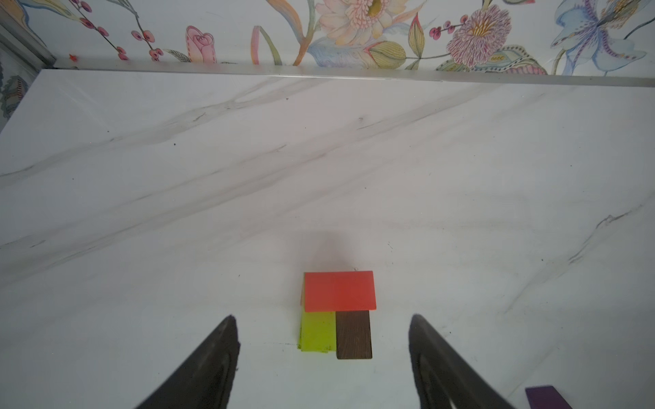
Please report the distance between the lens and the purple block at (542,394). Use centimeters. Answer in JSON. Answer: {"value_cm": 21.8}
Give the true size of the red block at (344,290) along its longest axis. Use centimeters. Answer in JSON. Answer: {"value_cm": 5.9}
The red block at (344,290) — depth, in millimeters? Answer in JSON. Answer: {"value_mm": 195}
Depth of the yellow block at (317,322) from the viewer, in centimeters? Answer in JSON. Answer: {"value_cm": 19.9}
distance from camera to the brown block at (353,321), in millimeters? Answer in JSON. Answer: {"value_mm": 200}
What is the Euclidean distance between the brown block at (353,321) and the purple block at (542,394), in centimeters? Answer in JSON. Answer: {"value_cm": 19.7}
